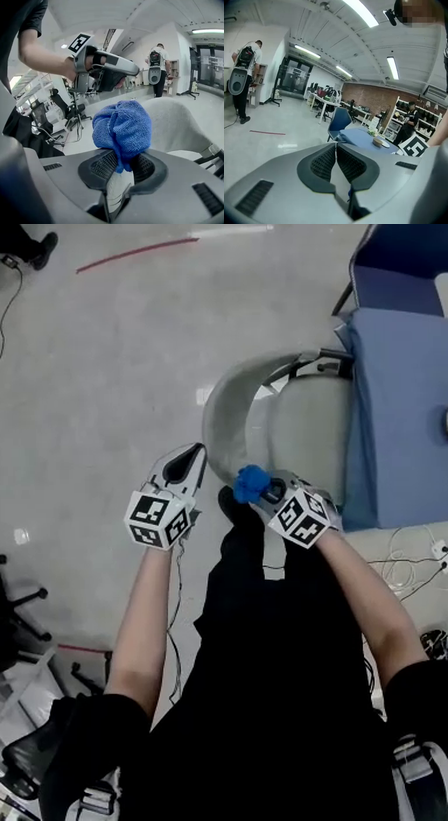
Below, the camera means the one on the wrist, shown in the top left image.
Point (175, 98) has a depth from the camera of 1.641 m.
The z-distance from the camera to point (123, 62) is 0.119 m.
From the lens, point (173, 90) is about 1.708 m away.
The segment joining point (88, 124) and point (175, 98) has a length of 2.958 m.
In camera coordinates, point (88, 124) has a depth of 1.797 m.
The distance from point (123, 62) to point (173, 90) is 2.747 m.
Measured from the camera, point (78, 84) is 0.157 m away.
